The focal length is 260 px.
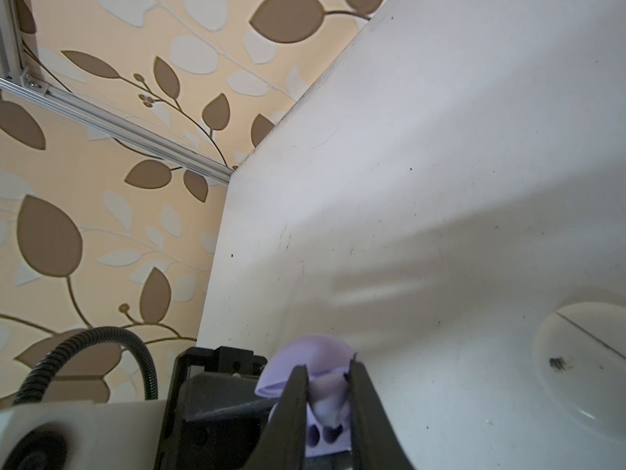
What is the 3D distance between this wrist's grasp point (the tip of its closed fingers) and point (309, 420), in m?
0.027

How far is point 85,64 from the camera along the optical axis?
0.504 metres

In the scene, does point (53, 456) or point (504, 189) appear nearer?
point (53, 456)

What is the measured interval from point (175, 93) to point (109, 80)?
0.119 meters

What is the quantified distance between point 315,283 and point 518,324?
0.192 meters

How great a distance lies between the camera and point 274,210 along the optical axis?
43.6 cm

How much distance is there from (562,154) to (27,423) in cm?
26.5

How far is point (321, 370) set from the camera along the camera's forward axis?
0.102 m

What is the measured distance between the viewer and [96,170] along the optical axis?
0.590m

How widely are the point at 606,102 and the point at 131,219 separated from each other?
73.6 centimetres

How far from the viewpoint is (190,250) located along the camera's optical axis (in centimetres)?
66.7

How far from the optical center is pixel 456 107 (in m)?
0.211

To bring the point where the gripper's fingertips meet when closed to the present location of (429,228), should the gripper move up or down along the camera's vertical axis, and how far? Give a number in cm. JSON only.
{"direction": "up", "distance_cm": 5.3}

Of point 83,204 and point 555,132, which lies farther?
point 83,204

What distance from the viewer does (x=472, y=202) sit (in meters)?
0.180

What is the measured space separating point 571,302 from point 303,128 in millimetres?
399

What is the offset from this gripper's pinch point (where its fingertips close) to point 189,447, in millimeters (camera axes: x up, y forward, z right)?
(-51, 43, -66)

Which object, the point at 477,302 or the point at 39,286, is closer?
the point at 477,302

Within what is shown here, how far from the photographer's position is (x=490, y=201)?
0.171 metres

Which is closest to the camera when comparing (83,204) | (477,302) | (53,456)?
(53,456)

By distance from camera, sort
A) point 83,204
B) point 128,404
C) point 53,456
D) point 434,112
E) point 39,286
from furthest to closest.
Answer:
1. point 83,204
2. point 39,286
3. point 434,112
4. point 128,404
5. point 53,456

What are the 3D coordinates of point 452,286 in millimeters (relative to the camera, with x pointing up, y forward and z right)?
(-33, 177, 96)

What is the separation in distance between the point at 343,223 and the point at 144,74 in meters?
0.498

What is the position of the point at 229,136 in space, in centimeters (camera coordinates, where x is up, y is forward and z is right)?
(22.1, 63.4, -19.6)

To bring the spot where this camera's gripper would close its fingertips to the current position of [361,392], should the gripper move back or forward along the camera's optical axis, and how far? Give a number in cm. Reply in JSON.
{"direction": "back", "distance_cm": 2.0}

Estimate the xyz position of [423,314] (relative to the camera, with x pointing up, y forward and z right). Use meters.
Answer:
(-0.054, 0.188, 0.081)

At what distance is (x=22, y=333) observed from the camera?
47.1cm
